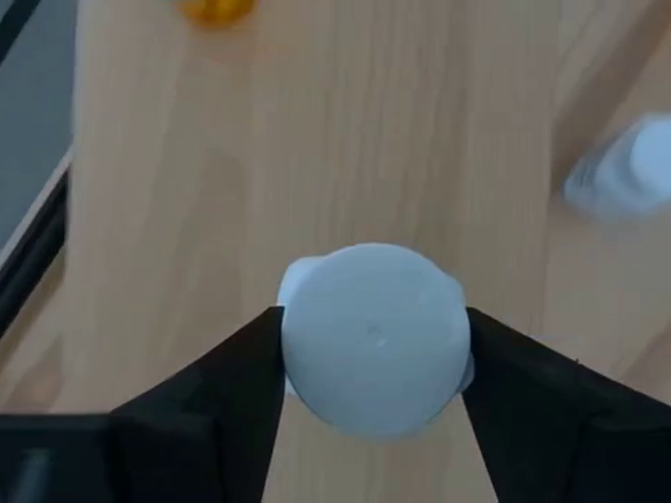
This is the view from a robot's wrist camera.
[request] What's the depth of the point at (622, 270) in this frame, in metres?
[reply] Approx. 0.301 m.
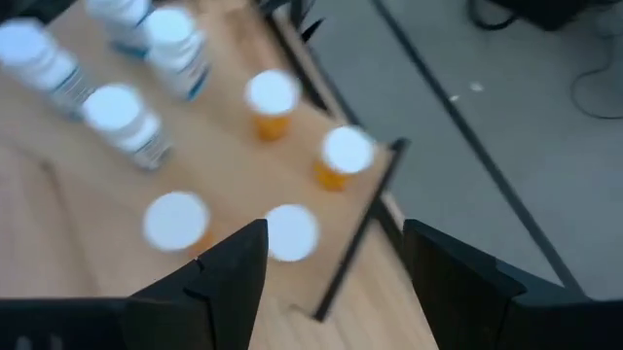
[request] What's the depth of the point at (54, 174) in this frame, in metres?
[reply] Approx. 0.434 m.
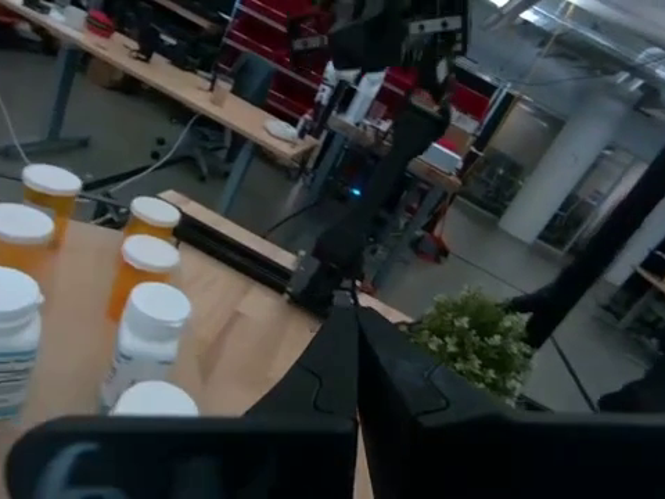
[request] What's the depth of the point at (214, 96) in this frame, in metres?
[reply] Approx. 2.707 m.
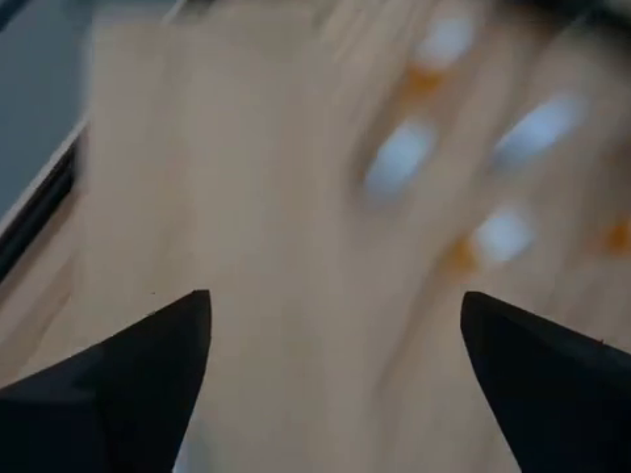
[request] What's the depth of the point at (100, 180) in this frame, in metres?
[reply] Approx. 0.317 m.
